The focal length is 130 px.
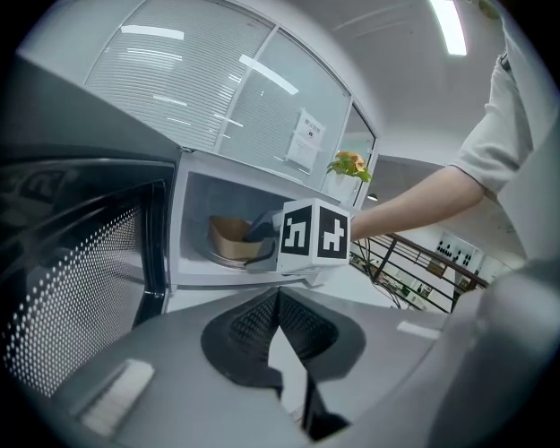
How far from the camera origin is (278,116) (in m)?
0.884

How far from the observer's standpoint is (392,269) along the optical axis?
237.7 centimetres

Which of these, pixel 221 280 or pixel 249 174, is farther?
pixel 221 280

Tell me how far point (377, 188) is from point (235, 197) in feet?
12.757

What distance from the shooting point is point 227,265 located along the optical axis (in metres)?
0.274

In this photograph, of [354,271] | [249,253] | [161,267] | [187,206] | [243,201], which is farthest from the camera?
[354,271]

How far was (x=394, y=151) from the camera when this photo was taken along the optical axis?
1.698 m

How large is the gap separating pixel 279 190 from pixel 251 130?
2.867 feet

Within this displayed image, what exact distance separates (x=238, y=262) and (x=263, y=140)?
0.943 metres

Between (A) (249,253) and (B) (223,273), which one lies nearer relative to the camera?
(B) (223,273)

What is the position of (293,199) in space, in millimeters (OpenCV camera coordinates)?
(26, -47, 255)

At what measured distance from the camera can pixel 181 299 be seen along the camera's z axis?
0.652 feet

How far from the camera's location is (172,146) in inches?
3.90

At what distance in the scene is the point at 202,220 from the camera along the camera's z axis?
0.416 m

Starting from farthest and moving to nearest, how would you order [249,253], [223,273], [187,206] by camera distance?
[187,206] → [249,253] → [223,273]

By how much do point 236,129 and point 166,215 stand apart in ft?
2.980

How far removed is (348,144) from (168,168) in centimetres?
200.1

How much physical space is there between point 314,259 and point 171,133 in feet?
3.260

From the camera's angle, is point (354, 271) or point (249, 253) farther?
point (354, 271)

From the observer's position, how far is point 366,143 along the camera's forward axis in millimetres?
1740

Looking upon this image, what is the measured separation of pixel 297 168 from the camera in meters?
1.153

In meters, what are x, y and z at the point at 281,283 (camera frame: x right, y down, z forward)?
(0.005, 0.159, 0.343)

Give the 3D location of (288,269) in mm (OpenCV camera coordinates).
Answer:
(9, 51, 147)
